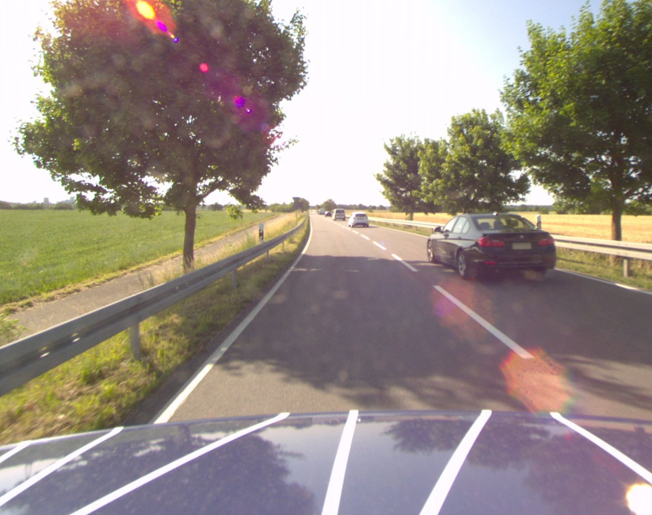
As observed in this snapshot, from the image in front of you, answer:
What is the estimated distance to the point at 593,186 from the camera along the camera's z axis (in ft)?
34.0

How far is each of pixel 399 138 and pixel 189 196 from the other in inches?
1237

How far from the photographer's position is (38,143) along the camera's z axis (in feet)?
38.4

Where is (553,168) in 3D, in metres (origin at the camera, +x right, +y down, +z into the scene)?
(7.22, -2.79, 11.65)

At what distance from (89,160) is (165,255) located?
16.5m

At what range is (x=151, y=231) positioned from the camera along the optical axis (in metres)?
41.0

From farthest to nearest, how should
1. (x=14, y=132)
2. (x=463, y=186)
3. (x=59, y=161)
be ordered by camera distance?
1. (x=463, y=186)
2. (x=14, y=132)
3. (x=59, y=161)

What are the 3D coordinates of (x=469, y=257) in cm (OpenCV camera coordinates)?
(286, 0, 762)

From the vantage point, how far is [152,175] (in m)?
10.4

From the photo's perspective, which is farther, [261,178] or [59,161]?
[261,178]

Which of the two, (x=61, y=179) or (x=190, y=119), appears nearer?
(x=190, y=119)

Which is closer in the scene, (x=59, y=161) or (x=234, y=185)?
(x=59, y=161)

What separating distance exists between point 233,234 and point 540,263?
36.4 metres

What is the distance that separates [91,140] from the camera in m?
11.3

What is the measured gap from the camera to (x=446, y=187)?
25034 mm

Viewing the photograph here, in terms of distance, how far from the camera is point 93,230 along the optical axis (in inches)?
1600

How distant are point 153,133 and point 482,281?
361 inches

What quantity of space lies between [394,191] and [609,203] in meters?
28.6

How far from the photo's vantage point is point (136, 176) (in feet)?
35.1

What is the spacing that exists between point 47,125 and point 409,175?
29471 millimetres

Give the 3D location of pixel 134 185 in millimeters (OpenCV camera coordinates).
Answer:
(-5034, -1916, 10669)

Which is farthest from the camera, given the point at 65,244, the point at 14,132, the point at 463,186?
the point at 65,244

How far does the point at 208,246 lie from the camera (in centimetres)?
3078
